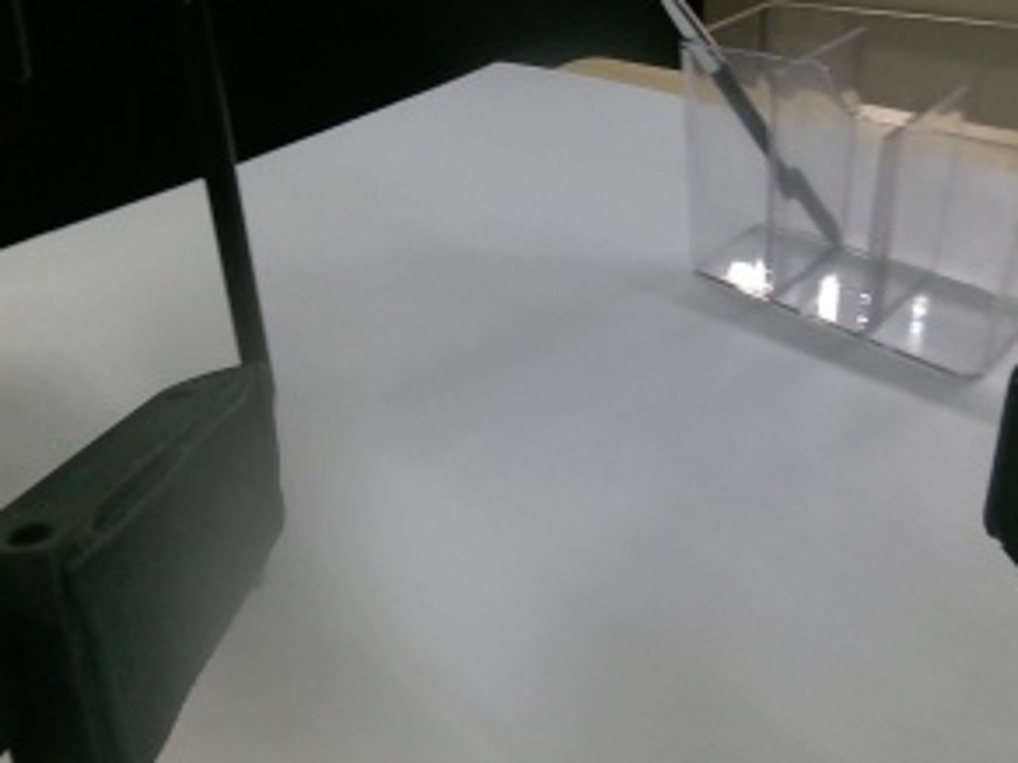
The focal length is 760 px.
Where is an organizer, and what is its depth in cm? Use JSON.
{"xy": [883, 211], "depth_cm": 24.9}
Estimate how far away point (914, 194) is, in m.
0.238
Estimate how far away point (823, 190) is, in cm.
26.2
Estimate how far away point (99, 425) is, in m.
0.300
